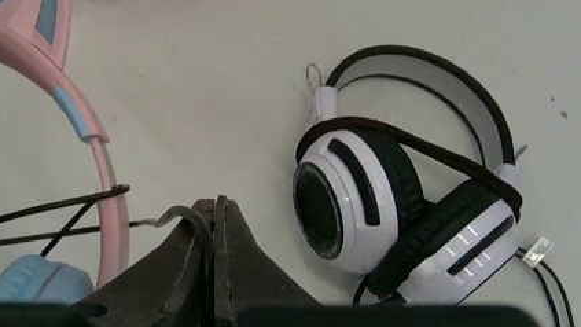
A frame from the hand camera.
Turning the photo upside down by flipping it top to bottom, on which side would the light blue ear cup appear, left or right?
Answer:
Left
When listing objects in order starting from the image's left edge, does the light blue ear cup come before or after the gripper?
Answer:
Before
